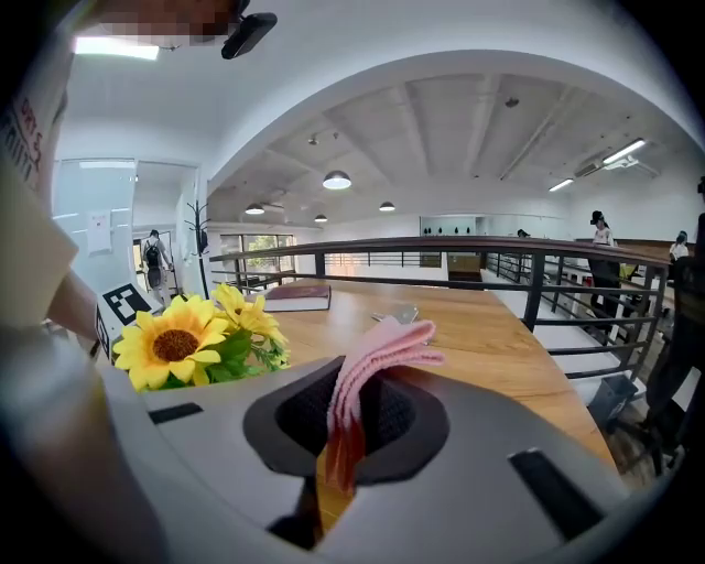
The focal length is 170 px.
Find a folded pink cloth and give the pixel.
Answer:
(375, 365)

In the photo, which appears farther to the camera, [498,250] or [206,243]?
[206,243]

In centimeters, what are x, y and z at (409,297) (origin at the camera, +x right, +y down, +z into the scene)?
(20.0, 7.9, 58.9)

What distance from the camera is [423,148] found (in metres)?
3.32

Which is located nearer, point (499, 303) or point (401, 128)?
point (499, 303)

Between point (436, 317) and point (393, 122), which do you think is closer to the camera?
point (436, 317)

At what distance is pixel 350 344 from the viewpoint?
1.058 feet

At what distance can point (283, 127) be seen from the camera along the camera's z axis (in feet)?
3.58

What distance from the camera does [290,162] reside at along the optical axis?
3379 millimetres

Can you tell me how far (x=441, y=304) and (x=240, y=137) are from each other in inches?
90.01

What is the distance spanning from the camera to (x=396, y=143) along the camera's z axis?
3.24 metres

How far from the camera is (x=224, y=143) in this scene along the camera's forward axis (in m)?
1.44

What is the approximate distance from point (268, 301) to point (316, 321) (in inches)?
7.51

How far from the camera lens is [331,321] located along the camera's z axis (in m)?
0.43

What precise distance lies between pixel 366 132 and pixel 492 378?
412.8 cm

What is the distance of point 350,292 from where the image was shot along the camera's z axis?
69.8 cm

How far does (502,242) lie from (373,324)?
697 mm

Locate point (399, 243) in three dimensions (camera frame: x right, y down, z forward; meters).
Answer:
(0.229, -0.164, 0.823)
